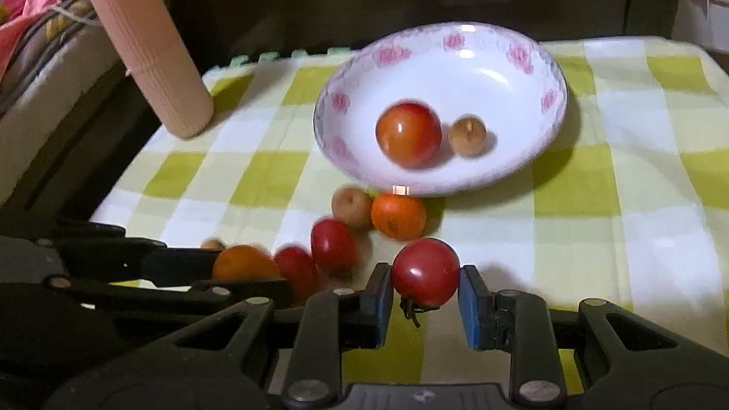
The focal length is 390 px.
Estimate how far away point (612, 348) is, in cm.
6.6
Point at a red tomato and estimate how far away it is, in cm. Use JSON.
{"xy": [424, 272], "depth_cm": 13.9}
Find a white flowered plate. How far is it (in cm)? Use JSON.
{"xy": [494, 74], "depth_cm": 31.7}
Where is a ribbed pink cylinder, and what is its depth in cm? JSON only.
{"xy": [128, 2], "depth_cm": 23.0}
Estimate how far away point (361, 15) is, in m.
0.365
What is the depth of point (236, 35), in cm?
41.1
